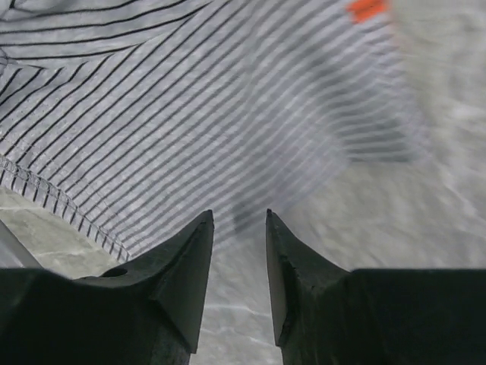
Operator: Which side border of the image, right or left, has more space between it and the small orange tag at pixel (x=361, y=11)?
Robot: left
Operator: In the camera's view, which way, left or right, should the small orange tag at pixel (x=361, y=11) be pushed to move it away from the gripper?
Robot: right
